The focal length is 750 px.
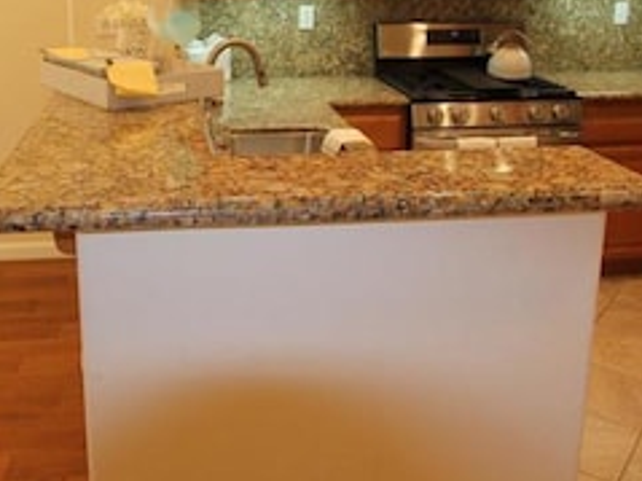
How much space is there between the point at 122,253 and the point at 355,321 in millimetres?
388

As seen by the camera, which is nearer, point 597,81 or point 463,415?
point 463,415

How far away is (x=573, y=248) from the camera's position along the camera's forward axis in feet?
4.20

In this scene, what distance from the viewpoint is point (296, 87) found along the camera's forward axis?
3.26m

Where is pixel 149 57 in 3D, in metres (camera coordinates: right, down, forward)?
(-0.48, -0.51, 1.99)

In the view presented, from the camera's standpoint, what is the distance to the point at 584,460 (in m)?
2.52

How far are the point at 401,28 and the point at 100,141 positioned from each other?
240cm

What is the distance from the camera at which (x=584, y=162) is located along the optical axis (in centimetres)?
132

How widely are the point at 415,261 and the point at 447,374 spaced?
0.21m

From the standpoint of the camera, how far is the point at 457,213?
1.16 meters

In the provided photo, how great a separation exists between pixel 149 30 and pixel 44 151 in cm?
79

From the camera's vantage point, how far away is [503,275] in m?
1.28

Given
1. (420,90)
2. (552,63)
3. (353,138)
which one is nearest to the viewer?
(353,138)

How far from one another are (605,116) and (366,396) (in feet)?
8.22

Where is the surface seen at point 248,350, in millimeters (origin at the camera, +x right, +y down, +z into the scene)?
(-122, 169, 1247)

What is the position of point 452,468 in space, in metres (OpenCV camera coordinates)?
(0.22, 0.38, 1.39)

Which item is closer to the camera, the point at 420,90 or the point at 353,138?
the point at 353,138

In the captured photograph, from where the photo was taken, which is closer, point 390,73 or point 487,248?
point 487,248

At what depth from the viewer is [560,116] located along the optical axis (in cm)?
324

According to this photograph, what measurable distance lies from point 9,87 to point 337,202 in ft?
9.27

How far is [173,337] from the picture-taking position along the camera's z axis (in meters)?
1.21

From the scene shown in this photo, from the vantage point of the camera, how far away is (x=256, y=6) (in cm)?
337

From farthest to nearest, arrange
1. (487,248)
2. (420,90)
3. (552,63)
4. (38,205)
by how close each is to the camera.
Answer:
(552,63)
(420,90)
(487,248)
(38,205)
